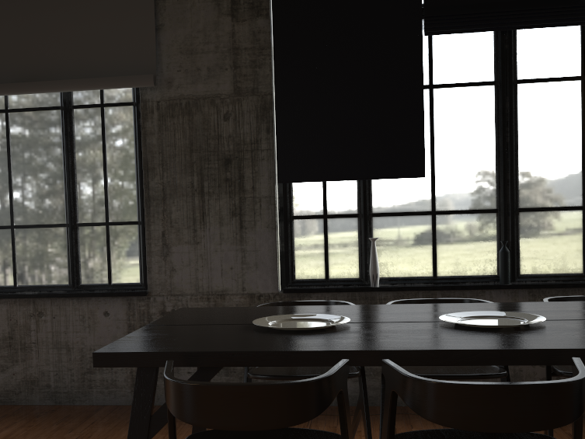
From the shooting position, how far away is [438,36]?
5.79 m

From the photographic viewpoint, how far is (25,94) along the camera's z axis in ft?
20.0

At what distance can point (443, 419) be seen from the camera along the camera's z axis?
2.38 metres

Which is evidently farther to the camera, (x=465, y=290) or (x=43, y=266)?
(x=43, y=266)

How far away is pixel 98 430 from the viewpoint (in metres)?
5.18

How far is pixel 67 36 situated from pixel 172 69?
3.15 ft

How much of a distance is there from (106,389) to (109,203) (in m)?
1.64

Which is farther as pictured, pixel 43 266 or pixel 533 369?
pixel 43 266

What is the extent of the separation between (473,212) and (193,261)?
2.38 metres

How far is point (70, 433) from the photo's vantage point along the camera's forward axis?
16.7 feet

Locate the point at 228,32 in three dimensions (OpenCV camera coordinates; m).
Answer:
(-0.54, -1.56, 5.83)

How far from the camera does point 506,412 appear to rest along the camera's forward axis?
91.8 inches

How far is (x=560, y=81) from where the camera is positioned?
18.7ft

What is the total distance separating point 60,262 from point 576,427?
4.66m

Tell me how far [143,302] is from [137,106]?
170cm

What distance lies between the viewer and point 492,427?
7.70 feet

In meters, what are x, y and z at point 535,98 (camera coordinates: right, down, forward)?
(1.96, -0.97, 5.72)

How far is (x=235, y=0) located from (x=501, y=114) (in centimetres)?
238

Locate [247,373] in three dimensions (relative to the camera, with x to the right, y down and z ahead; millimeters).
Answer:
(-289, 988, 4368)

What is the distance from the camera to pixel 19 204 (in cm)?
609
